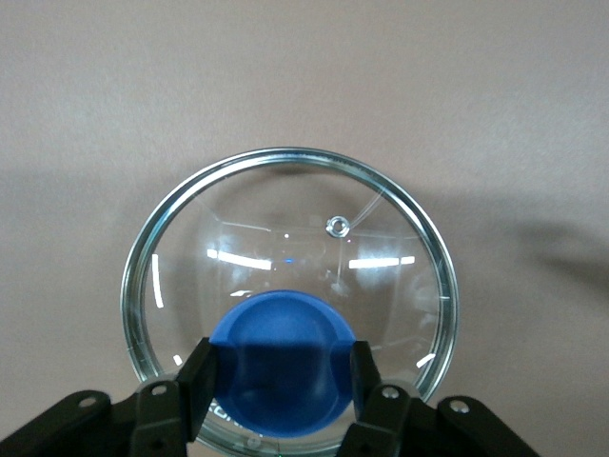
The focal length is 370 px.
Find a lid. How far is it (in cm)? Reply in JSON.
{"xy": [303, 221], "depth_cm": 21.9}
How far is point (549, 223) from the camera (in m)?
0.228
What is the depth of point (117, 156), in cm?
21.8
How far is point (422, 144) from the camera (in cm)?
22.0
